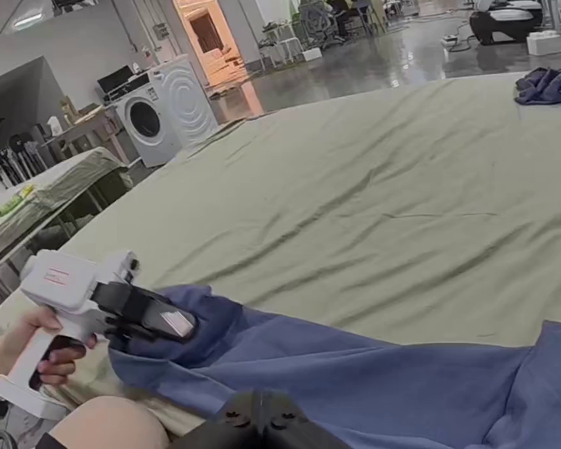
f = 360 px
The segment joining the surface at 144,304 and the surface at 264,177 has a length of 50.0 centimetres.
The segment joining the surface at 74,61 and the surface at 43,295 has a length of 807.6 centimetres.
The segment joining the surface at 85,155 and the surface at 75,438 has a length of 187.5 centimetres.
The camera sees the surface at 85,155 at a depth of 180.7 centimetres.
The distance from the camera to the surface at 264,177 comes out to 82.2 centimetres.
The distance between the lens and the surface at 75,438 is 25.9 centimetres.
